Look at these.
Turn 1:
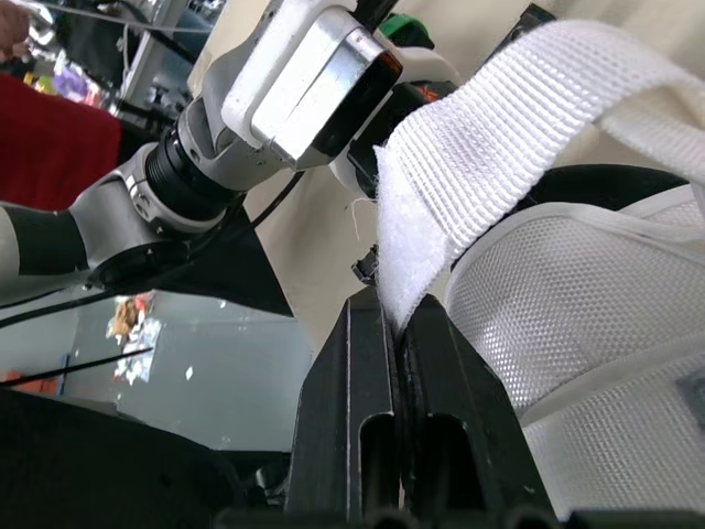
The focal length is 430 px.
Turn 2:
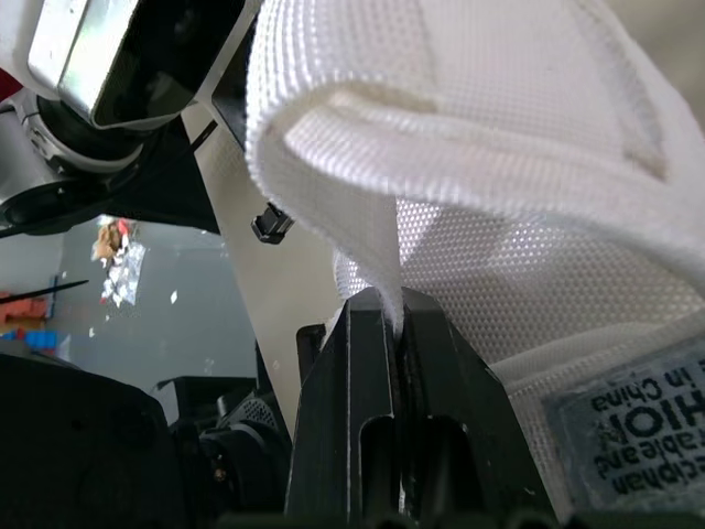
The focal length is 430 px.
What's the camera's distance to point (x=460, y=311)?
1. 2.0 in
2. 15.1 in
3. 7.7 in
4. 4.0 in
4
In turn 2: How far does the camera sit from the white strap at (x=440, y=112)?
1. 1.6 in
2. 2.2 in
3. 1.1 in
2
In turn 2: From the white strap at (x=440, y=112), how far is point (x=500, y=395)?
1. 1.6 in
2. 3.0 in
1
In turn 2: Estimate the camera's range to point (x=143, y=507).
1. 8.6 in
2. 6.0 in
1
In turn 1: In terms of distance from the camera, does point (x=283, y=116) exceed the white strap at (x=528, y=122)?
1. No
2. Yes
2
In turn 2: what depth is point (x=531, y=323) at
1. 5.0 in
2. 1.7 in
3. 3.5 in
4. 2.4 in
3
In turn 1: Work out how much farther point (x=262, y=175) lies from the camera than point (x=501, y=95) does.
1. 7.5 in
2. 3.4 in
1
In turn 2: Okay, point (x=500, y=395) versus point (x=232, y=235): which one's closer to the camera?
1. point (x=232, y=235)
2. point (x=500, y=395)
2
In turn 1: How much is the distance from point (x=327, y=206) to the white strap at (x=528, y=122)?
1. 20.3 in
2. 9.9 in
2
